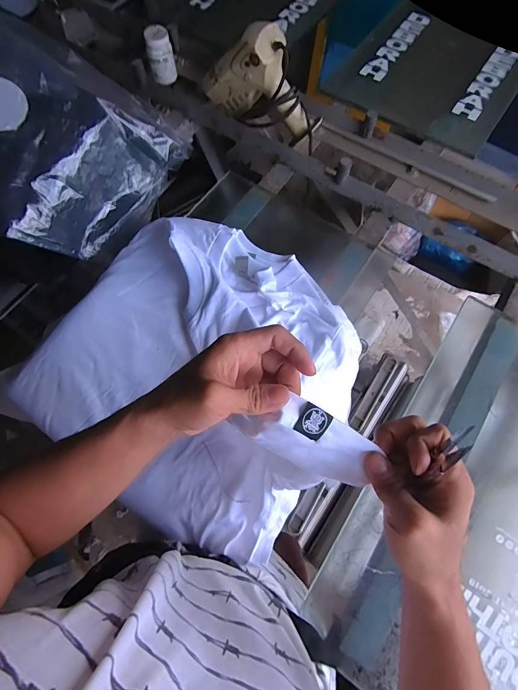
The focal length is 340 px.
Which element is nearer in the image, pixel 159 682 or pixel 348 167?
pixel 159 682

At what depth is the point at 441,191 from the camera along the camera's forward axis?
0.76 m

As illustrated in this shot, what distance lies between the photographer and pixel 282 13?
1011mm

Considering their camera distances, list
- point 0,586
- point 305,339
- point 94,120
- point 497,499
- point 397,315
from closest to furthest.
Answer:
point 0,586
point 305,339
point 94,120
point 497,499
point 397,315

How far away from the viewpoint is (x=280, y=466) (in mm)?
410

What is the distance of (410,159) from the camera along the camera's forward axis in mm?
756

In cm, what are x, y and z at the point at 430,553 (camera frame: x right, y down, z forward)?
(11.8, 14.3, 23.5)

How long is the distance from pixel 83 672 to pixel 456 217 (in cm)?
190.8

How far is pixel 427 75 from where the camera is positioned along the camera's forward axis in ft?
2.87

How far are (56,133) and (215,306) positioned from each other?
42.5 centimetres

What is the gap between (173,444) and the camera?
1.687ft

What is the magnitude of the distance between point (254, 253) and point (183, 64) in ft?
2.35

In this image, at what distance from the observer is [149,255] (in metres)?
0.67

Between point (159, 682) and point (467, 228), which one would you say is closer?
point (159, 682)

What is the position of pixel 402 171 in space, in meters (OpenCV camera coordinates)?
(0.325, -0.393, 0.775)

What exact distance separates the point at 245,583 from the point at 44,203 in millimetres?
678

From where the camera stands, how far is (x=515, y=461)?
104.2 centimetres

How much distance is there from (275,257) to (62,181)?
1.348ft

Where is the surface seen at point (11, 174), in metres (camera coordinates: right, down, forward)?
(-0.431, -0.296, 0.595)

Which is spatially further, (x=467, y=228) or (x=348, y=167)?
(x=467, y=228)

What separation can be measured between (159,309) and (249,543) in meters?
0.40

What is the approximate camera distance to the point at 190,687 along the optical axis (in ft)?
0.76

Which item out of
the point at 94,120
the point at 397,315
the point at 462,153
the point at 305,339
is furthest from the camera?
the point at 397,315
